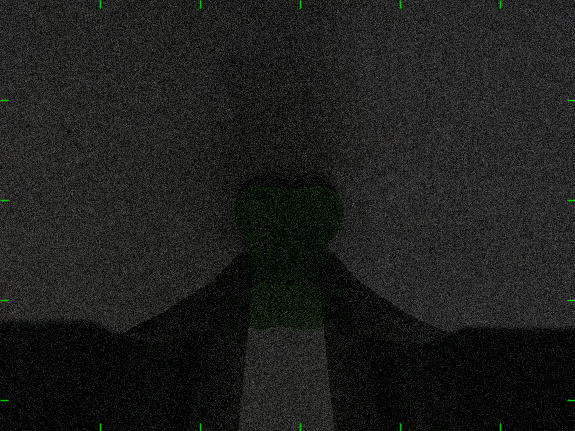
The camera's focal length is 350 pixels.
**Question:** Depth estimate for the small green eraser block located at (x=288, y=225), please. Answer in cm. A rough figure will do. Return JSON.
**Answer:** {"value_cm": 13}

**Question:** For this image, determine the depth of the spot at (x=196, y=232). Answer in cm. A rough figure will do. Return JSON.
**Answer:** {"value_cm": 16}

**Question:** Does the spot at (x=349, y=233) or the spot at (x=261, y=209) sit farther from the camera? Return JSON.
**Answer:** {"value": "spot at (x=349, y=233)"}

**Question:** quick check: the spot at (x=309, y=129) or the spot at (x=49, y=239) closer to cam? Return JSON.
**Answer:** {"value": "spot at (x=309, y=129)"}

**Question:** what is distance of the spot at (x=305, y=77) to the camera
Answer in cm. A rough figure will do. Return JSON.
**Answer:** {"value_cm": 13}

